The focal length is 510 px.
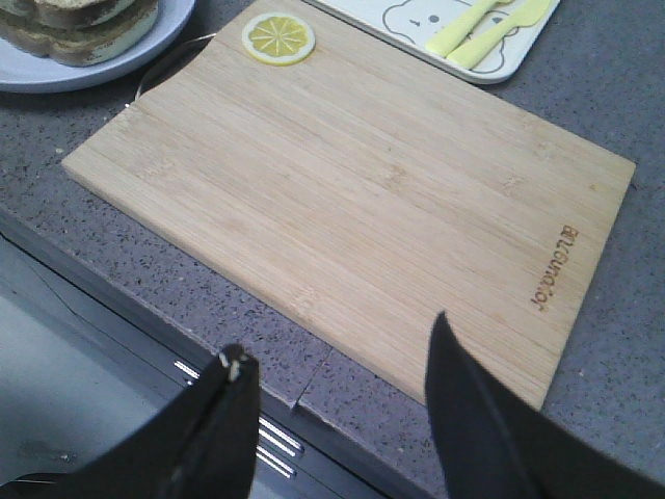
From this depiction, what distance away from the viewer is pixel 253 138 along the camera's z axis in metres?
0.360

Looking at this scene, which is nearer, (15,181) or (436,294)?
(436,294)

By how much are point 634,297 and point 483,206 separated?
116mm

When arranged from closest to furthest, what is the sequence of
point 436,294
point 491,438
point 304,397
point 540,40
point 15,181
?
point 491,438 < point 304,397 < point 436,294 < point 15,181 < point 540,40

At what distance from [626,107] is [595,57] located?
0.198ft

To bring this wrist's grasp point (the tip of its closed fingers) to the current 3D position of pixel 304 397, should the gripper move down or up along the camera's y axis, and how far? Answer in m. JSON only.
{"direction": "down", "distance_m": 0.059}

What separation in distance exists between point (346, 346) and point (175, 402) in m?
0.215

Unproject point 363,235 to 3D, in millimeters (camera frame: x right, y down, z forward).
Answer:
(22, -1, 329)

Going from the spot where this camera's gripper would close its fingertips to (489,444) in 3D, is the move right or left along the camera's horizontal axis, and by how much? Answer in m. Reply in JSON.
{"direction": "right", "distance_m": 0.020}

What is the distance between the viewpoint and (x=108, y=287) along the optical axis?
0.320m

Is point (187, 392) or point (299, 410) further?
point (299, 410)

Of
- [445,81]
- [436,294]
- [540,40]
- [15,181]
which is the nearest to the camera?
[436,294]

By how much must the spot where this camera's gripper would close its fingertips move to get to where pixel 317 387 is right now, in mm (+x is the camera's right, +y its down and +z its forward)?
(-10, 54, 178)

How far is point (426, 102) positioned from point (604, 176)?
13.9 cm

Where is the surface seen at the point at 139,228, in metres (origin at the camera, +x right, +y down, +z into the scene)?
(-0.123, -0.006, 0.334)

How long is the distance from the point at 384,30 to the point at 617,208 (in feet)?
0.757

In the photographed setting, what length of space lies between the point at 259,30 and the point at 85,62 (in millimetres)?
134

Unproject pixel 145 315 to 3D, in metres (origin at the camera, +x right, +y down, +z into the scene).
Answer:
(-0.115, 0.049, 0.321)

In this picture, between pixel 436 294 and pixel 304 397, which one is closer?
pixel 304 397

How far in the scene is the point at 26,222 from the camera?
329mm

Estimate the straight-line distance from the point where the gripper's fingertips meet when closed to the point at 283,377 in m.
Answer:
0.188

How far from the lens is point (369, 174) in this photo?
0.354 m

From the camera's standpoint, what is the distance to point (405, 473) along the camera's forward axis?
0.276 m

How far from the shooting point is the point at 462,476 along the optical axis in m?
0.083

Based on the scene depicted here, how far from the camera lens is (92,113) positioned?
0.380 m

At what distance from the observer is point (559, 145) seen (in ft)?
1.258

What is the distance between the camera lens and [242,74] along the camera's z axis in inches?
15.34
